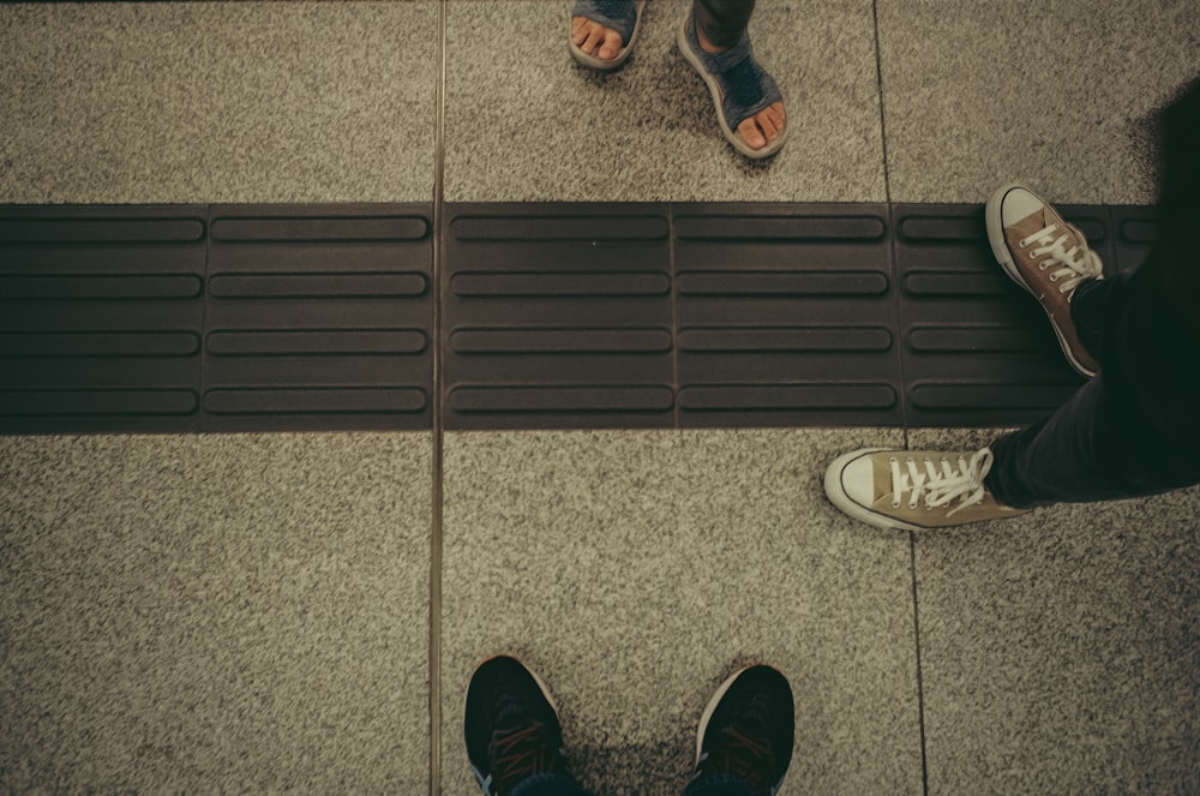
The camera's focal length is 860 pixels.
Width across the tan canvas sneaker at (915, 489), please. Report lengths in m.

0.099 m wide.

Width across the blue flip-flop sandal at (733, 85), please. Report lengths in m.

0.076 m wide.

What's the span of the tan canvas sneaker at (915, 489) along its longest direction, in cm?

I'd guess 25.1 cm.

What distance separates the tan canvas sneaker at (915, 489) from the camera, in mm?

Roughly 1065 mm from the viewpoint.

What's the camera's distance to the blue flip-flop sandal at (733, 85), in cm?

Estimated at 112.9 cm.

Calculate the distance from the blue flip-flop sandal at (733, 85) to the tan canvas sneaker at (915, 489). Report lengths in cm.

About 57.0 cm, straight-line.

